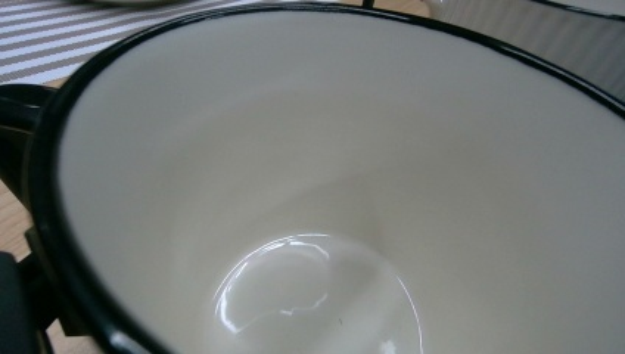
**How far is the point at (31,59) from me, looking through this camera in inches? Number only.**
9.0

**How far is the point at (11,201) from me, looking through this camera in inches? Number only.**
5.6

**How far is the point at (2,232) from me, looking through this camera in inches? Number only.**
5.2

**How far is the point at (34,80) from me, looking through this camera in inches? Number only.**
8.3

